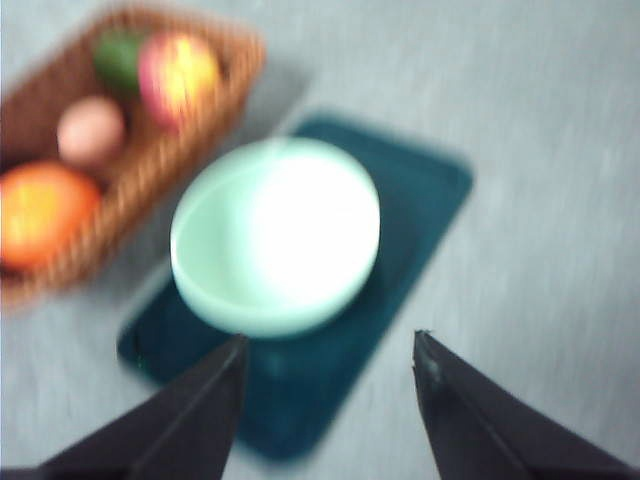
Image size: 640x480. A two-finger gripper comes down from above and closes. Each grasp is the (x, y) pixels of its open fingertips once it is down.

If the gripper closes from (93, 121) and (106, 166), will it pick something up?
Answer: Yes

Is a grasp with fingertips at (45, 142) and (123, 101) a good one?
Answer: No

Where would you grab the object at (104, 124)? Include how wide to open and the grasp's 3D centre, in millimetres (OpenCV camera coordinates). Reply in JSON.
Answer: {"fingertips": [[58, 167], [137, 122]], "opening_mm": 78, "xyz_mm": [-204, -84, 404]}

